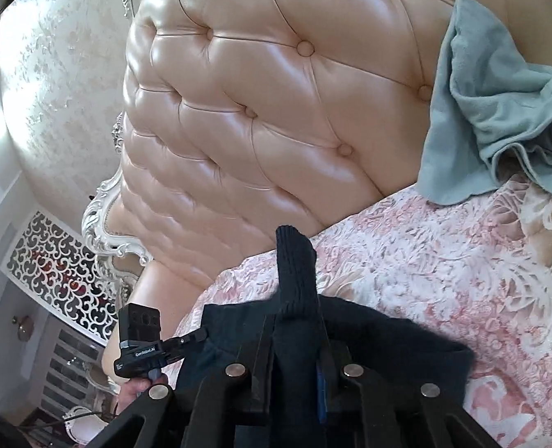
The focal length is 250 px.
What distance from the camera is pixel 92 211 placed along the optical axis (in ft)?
3.111

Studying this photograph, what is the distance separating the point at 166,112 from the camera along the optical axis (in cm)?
40.5

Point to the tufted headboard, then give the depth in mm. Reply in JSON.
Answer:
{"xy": [254, 116], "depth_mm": 341}

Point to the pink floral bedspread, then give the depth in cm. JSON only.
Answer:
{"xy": [480, 284], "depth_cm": 11.9}

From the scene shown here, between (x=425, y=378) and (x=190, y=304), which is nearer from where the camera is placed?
(x=425, y=378)

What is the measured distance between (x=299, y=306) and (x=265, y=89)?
0.939ft

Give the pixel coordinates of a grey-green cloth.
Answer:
(500, 116)

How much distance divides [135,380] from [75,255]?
9.721 feet

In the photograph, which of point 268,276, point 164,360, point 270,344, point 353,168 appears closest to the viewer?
point 270,344

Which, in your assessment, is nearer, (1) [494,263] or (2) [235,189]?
(1) [494,263]

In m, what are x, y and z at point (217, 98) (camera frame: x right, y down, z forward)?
(-0.088, -0.189, 0.337)

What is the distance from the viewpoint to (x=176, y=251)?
2.620 feet

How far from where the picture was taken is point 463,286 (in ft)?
0.427

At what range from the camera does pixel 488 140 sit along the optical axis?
150 mm

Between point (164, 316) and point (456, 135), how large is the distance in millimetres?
988

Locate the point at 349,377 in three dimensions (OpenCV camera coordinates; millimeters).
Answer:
(24, 50, 69)

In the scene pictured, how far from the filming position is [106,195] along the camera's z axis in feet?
3.088

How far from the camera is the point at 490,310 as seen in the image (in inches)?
4.02

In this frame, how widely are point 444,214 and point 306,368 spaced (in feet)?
0.616

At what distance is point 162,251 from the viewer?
2.789 feet
